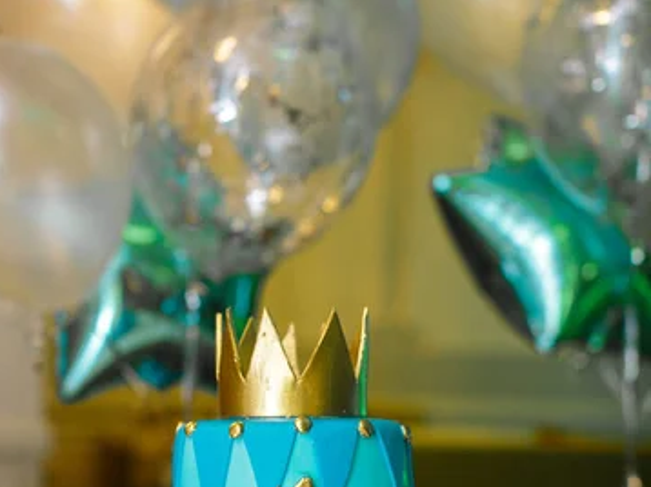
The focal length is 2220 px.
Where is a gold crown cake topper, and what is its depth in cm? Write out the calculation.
Location: (282, 375)
Edge pixels: (217, 366), (366, 377)
Size in the image = √((366 − 217)² + (377 − 366)²) = 149 px
Physical size ≈ 10.0 cm
Distance = focal length × physical size ÷ size in the image = 2220 × 10.0 ÷ 149 = 149.0 cm
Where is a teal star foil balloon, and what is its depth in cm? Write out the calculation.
Location: (540, 248)
Edge pixels: (475, 169), (650, 346)
Size in the image = √((650 − 475)² + (346 − 169)²) = 249 px
Physical size ≈ 26.8 cm
Distance = focal length × physical size ÷ size in the image = 2220 × 26.8 ÷ 249 = 238.9 cm
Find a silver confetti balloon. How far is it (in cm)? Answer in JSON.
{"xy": [251, 128], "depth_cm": 210.7}
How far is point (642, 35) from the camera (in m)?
2.139
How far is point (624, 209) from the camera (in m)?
2.193
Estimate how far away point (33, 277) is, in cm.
215.8
